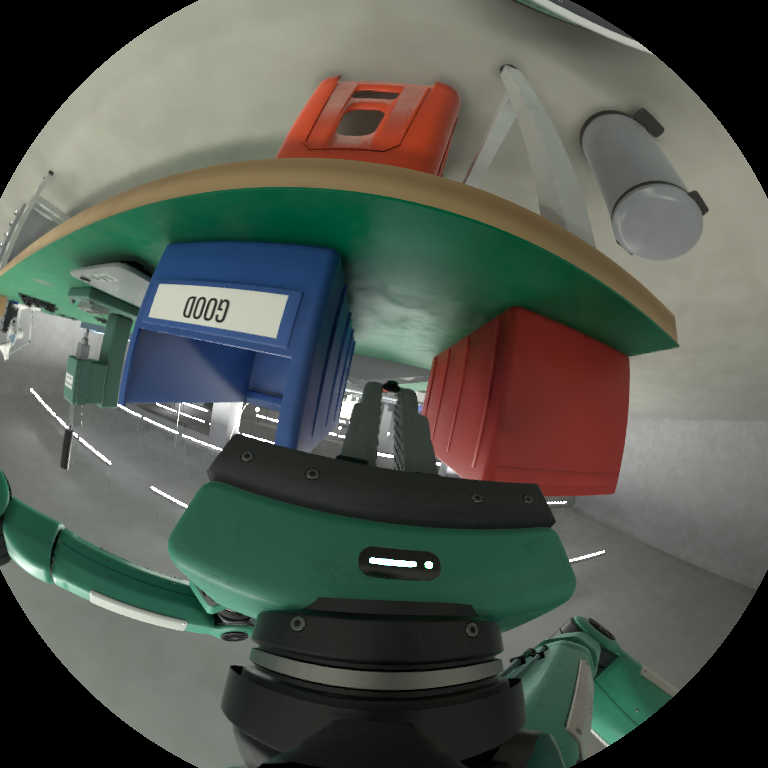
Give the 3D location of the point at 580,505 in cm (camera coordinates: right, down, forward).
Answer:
(641.1, 396.4, 599.6)

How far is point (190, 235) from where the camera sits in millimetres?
120

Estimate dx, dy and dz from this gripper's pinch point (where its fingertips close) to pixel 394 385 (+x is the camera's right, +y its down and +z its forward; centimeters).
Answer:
(0.3, -0.8, -1.2)

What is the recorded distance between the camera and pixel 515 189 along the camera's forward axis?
2.131 feet

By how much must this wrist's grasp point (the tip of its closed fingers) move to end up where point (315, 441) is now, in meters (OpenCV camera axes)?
(-0.052, 0.032, 0.014)

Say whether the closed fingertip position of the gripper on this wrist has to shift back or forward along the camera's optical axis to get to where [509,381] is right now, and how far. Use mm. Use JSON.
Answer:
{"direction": "back", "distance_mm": 19}

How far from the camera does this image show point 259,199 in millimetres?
91

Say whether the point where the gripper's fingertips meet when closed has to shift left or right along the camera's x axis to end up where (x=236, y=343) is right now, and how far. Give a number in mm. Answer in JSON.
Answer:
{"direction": "left", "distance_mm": 83}

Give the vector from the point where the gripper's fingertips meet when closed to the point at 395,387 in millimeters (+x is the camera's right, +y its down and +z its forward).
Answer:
(4, -7, -12)

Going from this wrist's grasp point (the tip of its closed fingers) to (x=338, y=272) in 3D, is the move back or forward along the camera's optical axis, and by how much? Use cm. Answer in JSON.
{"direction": "back", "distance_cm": 2.1}

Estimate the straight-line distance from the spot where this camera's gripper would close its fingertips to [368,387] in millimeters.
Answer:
20

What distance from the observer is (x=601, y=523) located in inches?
188.96

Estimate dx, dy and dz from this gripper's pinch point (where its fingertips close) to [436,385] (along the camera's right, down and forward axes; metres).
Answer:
(0.063, -0.007, 0.153)

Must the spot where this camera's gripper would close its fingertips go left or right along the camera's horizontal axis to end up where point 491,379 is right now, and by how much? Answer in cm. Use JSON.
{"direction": "right", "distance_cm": 6.9}

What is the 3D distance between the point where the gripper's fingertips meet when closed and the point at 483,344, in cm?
9.1

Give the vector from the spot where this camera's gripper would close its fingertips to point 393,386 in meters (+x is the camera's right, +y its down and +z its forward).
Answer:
(0.003, -0.008, -0.012)

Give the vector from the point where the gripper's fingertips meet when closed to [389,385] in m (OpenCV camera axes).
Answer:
(0.000, -0.008, -0.012)
